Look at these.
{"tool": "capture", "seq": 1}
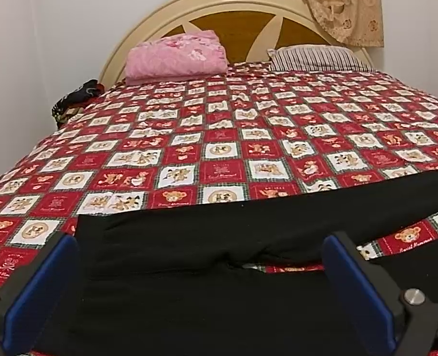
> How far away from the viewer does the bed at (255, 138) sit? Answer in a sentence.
From the viewpoint of this photo, the bed at (255, 138) is 68.5 cm away.
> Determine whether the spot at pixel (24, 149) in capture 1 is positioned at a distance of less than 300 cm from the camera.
Yes.
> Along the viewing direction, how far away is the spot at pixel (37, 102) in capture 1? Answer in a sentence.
The camera sees the spot at pixel (37, 102) in capture 1 at a depth of 170.1 cm.
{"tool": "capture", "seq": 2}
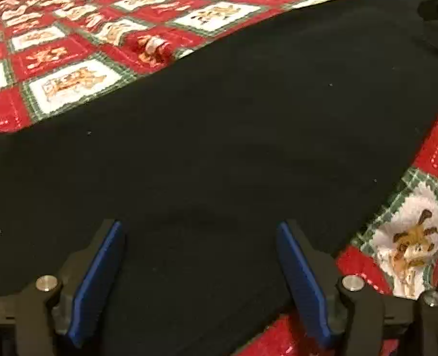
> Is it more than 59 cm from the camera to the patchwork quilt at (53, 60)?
No.
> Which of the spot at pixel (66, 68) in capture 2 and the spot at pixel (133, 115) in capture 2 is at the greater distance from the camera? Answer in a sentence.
Ranking the spot at pixel (66, 68) in capture 2 and the spot at pixel (133, 115) in capture 2 by depth, the farther comes out as the spot at pixel (66, 68) in capture 2.
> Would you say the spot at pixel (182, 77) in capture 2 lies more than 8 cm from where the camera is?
Yes.
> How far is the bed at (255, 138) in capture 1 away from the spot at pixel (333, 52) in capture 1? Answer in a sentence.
The estimated distance from the spot at pixel (333, 52) in capture 1 to the bed at (255, 138) in capture 1 is 108.0 cm.
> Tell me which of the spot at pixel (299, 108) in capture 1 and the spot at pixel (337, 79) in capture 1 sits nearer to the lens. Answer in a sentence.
Measured from the camera, the closer of the spot at pixel (299, 108) in capture 1 and the spot at pixel (337, 79) in capture 1 is the spot at pixel (299, 108) in capture 1.
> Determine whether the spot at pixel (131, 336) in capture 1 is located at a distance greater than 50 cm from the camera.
No.
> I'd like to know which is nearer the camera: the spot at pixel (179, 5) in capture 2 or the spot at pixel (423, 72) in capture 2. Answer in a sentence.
Of the spot at pixel (179, 5) in capture 2 and the spot at pixel (423, 72) in capture 2, nearest the camera position is the spot at pixel (423, 72) in capture 2.
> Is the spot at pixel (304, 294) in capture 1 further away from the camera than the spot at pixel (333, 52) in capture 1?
No.
